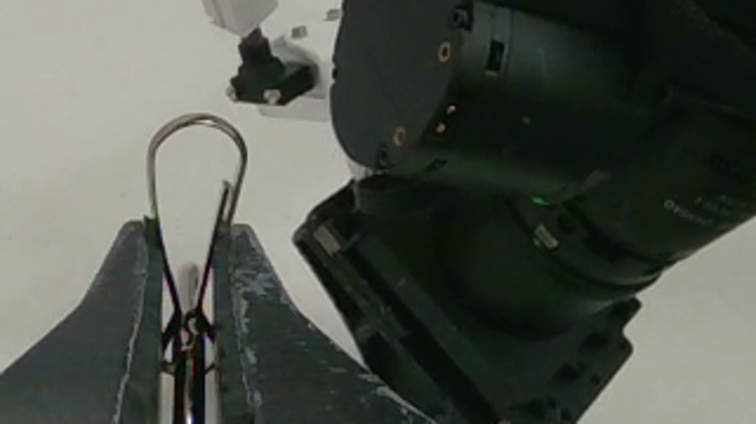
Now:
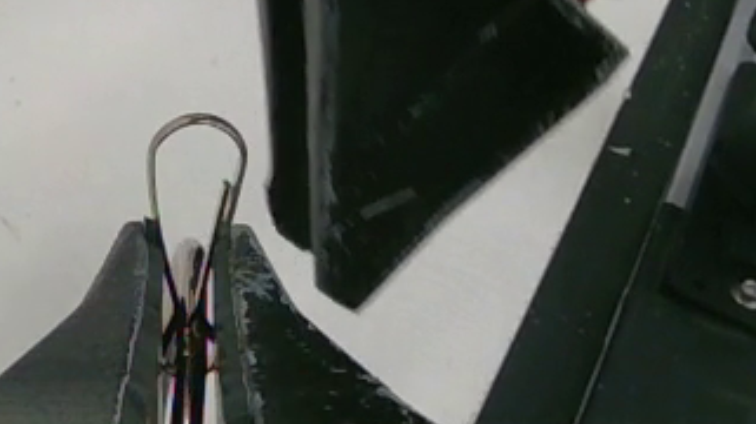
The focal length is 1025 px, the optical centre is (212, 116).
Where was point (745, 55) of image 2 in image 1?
out of view
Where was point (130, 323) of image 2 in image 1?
on the gripper
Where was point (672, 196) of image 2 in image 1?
out of view
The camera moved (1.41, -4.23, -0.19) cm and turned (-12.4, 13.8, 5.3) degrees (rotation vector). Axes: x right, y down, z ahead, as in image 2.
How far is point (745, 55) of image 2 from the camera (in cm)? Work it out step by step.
Same point in image 1: out of view, so can't triangulate
Depth by eye: about 61.7 cm
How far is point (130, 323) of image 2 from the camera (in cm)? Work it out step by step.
Same point in image 1: it moves with the camera, so can't triangulate
Depth by eye: about 10.1 cm
